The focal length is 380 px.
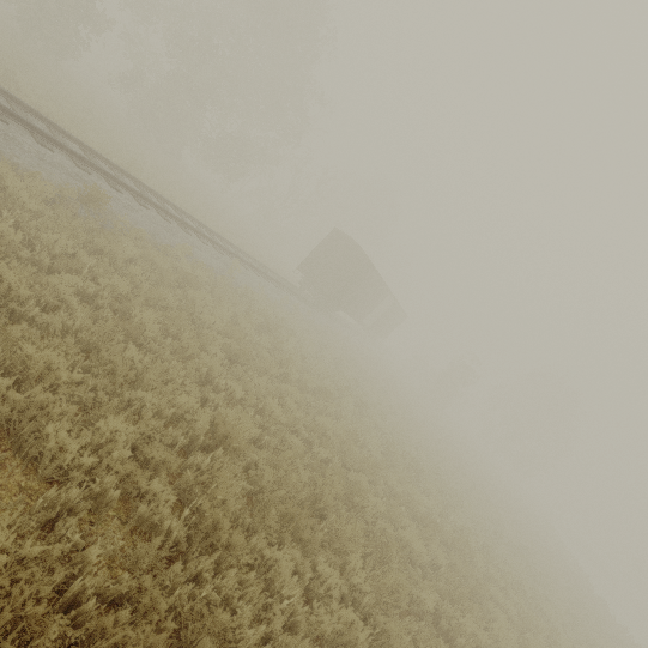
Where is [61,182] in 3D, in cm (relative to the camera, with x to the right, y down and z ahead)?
(-598, -322, 907)

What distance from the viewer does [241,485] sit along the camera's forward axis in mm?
5827

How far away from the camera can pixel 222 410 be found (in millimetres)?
6822

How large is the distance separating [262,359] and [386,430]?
6.70 m

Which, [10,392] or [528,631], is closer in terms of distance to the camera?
[10,392]

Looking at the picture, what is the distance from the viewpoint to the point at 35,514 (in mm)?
3434

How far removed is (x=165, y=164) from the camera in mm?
26271

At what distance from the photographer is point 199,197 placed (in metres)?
27.2

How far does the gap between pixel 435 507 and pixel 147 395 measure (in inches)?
390

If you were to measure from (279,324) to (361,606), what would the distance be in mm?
10726

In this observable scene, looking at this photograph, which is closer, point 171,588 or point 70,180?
point 171,588

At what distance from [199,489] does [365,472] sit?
5.81 meters

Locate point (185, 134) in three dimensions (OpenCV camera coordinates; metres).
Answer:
(-10.45, -14.28, 29.68)

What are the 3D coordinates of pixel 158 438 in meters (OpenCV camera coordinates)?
(-2.13, 1.49, 5.02)

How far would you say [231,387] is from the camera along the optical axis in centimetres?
795

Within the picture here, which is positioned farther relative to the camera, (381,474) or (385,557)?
(381,474)

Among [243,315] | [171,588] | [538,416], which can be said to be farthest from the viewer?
[538,416]

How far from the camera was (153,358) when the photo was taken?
21.1 ft

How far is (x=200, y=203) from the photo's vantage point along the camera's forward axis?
24369 millimetres

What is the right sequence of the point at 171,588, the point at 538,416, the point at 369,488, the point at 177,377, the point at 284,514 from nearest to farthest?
the point at 171,588, the point at 284,514, the point at 177,377, the point at 369,488, the point at 538,416

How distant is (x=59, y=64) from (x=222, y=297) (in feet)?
77.3
